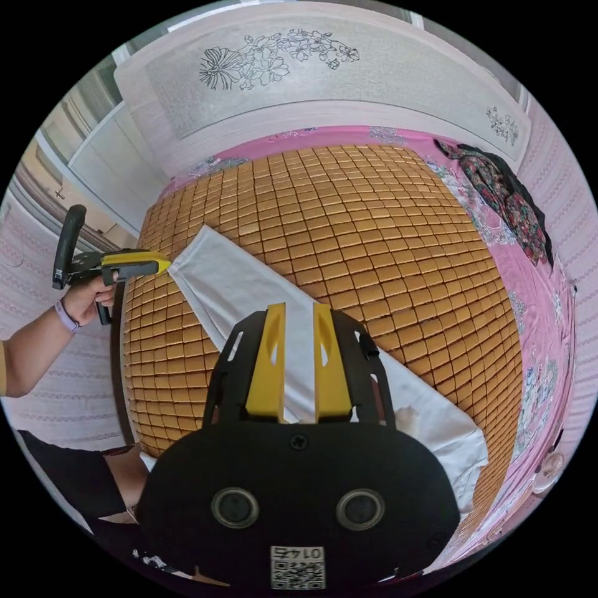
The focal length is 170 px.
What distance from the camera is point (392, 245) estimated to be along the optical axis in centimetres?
26.1

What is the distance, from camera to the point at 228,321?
0.811ft

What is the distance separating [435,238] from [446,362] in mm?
227

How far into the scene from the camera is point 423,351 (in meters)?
0.210

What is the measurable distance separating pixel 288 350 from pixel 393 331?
0.493 ft

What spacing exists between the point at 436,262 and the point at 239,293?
34.2 cm

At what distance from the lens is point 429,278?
0.239m

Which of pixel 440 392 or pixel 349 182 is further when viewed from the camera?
pixel 349 182

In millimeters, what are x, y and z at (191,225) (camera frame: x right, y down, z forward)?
(-237, -175, 320)

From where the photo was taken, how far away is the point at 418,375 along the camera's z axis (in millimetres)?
201

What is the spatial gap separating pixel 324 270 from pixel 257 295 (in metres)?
0.109

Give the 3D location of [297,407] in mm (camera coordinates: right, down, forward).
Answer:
(-1, 138, 208)

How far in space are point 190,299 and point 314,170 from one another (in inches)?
15.07

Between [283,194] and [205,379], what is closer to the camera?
[205,379]

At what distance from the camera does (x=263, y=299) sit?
25.2 cm

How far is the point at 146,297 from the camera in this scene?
0.280 metres

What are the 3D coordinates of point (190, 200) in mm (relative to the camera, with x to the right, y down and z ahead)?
(-280, -269, 352)

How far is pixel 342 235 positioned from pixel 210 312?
0.252m

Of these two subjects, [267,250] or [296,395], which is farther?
[267,250]

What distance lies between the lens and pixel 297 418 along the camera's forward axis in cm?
20.3

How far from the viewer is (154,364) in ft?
0.784
